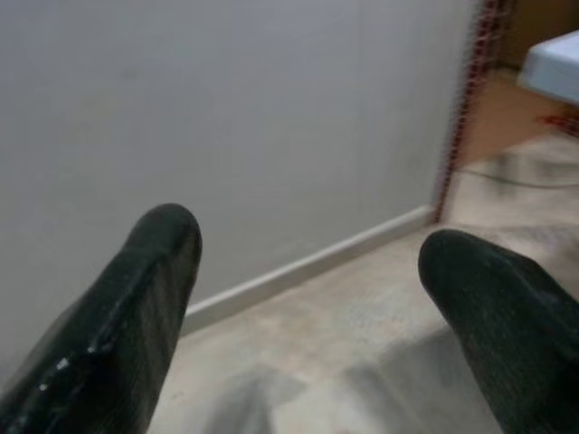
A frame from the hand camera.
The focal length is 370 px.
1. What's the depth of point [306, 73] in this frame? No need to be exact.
799mm
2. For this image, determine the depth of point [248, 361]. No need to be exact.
963mm
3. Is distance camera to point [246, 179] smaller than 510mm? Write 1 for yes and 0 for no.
0
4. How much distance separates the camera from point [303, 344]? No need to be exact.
986mm
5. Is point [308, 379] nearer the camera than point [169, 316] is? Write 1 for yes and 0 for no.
0
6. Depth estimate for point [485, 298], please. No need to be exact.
77mm
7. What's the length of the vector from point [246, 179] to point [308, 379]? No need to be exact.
520mm
